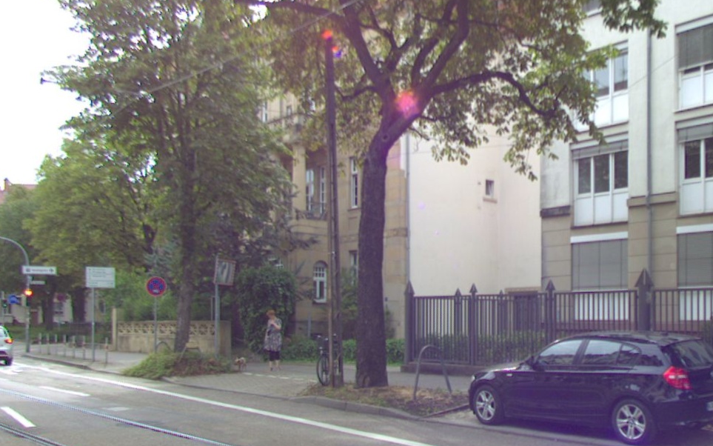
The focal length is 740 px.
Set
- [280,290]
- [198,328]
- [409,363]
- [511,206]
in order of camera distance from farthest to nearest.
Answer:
[511,206] > [198,328] > [280,290] > [409,363]

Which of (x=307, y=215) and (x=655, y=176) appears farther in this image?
(x=307, y=215)

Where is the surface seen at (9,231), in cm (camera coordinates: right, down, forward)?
(-2508, 84, 5922)

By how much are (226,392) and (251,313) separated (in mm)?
6946

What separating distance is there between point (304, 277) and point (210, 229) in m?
5.80

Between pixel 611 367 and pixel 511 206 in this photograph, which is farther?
pixel 511 206

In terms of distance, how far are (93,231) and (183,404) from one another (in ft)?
122

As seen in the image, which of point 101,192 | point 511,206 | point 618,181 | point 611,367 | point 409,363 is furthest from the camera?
point 101,192

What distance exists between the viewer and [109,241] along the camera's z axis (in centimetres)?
4756

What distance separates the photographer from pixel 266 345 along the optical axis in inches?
864

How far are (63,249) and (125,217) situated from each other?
4275mm

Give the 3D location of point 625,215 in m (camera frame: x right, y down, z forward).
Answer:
(8.15, -0.28, 21.68)

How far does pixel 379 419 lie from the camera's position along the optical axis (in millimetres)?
12794

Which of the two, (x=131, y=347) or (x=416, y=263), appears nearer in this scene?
(x=416, y=263)

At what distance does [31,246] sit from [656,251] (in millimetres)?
48688

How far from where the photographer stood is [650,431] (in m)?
8.63

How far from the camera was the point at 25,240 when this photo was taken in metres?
56.4

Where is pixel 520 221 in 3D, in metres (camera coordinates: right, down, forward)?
(7.29, -0.08, 32.44)

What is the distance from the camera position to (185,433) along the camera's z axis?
1072 cm

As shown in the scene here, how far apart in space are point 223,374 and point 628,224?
1266 centimetres

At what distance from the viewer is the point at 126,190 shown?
49543 mm

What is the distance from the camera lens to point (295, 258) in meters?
32.3

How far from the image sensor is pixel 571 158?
76.8 feet
